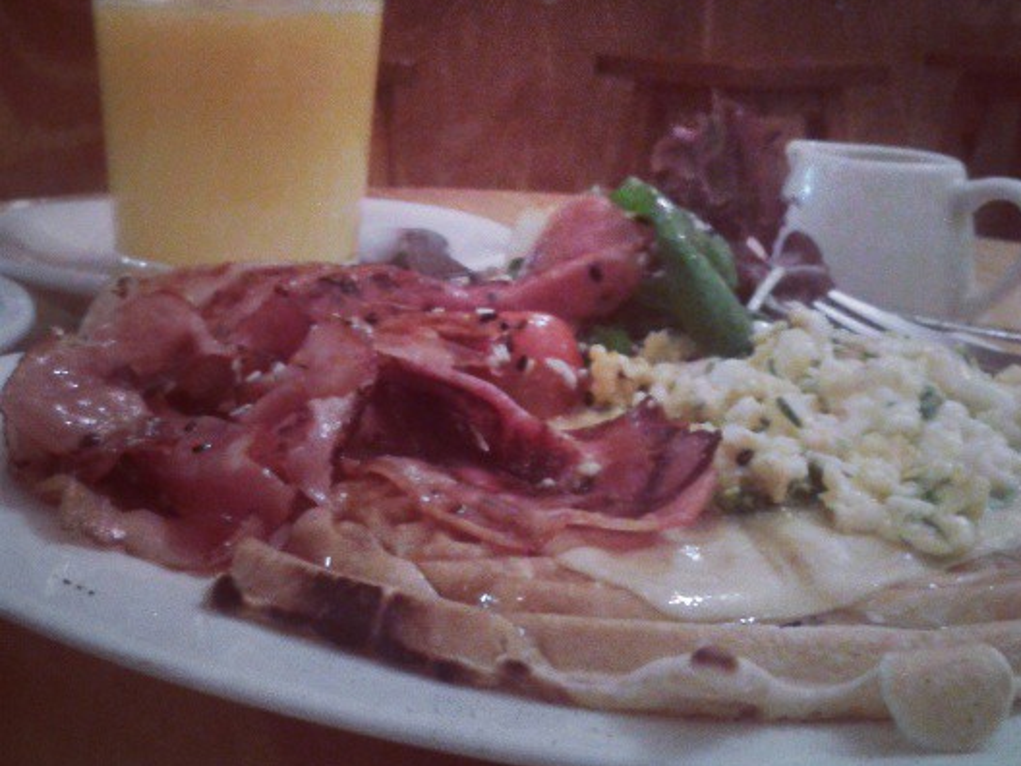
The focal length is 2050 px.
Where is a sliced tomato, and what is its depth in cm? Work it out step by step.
Location: (540, 362)
Endpoints: (519, 314), (559, 412)
Apparent size = sqrt((559 - 519)^2 + (412 - 314)^2) = 106 px
Real size ≈ 2.5 cm
Distance from the camera = focal length * real size / apparent size = 2050 * 2.5 / 106 = 48.3 cm
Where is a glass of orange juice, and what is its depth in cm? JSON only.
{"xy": [234, 103], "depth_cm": 63.1}
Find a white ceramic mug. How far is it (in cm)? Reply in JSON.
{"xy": [905, 225], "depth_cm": 62.4}
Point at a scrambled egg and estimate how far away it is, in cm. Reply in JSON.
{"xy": [869, 426], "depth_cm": 45.7}
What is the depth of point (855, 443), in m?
0.45
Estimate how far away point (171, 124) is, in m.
0.63
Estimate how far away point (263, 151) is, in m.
0.64
